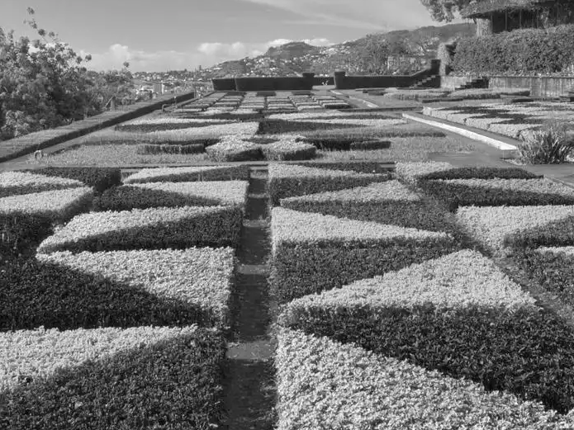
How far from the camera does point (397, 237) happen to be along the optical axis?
725cm

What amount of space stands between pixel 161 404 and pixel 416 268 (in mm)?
2890

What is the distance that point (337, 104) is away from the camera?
28143 millimetres

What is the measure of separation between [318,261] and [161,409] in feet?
9.42

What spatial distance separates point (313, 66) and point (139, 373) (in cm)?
5652

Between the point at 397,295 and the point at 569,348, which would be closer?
the point at 569,348

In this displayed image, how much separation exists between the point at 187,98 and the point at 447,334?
106 feet

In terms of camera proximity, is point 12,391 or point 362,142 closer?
point 12,391

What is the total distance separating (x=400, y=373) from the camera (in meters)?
4.06

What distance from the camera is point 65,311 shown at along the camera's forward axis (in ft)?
17.2

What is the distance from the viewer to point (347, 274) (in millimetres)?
6020

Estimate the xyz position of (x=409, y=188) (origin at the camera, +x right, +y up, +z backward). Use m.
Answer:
(1.50, 0.32, -10.10)

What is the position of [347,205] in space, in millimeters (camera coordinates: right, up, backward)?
(657, 100, -8922)

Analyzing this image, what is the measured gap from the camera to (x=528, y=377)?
3945 mm

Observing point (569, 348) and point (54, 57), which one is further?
point (54, 57)

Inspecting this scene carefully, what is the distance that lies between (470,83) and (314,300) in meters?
32.3

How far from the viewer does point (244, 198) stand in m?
9.79

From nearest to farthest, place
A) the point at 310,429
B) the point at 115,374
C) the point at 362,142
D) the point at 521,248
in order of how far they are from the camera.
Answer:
the point at 310,429, the point at 115,374, the point at 521,248, the point at 362,142

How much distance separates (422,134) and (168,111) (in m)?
12.3

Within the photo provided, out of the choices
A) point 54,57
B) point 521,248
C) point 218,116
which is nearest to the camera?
point 521,248

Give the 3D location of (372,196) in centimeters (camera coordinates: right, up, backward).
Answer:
(98, 21, -944)

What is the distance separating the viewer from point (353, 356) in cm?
431

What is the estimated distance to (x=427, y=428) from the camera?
340 cm
